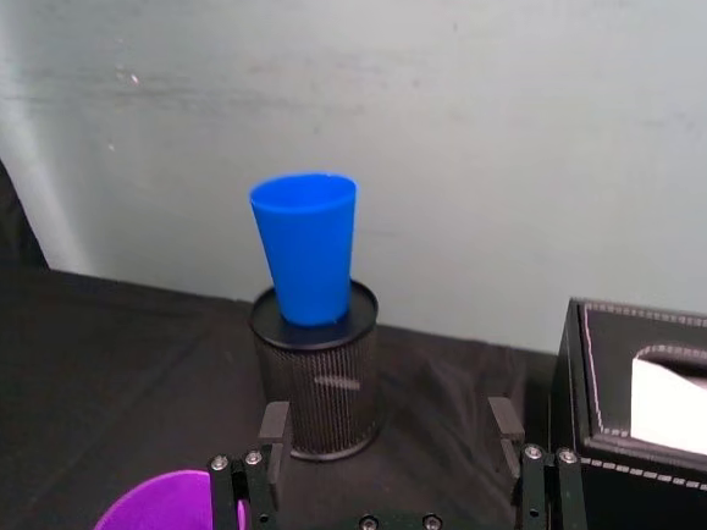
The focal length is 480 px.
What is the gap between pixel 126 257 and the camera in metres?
0.937

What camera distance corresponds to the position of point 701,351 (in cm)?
26.3

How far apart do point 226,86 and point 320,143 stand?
6.43 inches

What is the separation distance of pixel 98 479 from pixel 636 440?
321mm

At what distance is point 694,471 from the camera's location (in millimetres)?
201

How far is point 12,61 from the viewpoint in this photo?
795 mm

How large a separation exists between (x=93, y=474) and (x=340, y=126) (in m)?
0.515

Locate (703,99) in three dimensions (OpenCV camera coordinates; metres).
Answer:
(0.394, -0.186, 0.533)

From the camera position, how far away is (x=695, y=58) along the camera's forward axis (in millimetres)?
517

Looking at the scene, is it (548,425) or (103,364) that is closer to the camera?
(548,425)

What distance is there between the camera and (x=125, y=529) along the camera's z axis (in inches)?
8.21

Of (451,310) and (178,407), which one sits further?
(451,310)

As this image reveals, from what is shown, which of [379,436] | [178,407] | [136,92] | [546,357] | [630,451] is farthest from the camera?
[136,92]

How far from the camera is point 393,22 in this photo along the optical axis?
593mm

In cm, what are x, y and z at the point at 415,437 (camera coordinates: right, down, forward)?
(4.4, 12.2, 33.9)

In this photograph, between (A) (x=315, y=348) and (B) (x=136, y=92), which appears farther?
(B) (x=136, y=92)

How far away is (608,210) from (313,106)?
0.422 metres

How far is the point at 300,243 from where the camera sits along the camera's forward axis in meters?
0.263

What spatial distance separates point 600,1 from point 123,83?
2.217 ft

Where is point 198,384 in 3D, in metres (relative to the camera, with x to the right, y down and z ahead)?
(-0.128, 0.098, 0.397)

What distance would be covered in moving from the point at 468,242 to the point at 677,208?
26.3 cm

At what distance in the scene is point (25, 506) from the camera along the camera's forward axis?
303 millimetres

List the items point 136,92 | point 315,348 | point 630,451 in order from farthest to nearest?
1. point 136,92
2. point 315,348
3. point 630,451
